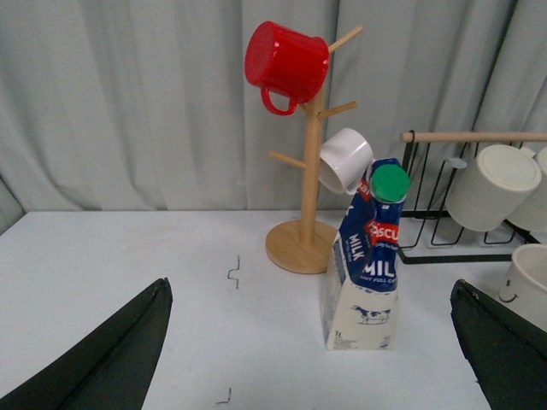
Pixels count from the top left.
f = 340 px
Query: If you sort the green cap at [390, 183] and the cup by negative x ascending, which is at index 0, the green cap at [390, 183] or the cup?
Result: the green cap
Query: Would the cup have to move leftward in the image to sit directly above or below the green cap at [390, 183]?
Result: no
